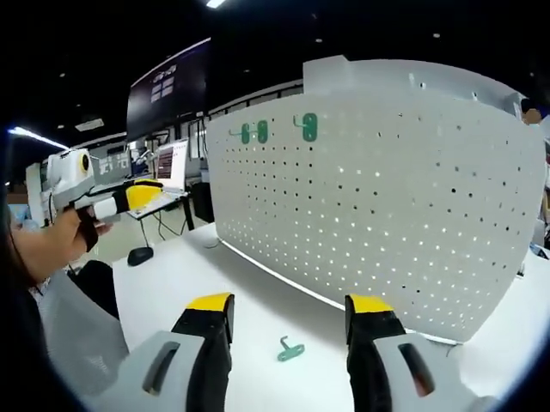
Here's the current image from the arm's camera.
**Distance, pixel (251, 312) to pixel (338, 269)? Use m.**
Roughly 0.180 m in a straight line.

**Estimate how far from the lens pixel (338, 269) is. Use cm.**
28.6 cm from the camera.

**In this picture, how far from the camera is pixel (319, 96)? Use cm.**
Close to 22.1 cm.

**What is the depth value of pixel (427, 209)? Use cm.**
Looks like 17.2 cm.

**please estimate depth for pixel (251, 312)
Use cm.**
About 30.3 cm from the camera.

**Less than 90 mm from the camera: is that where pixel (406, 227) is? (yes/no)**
no

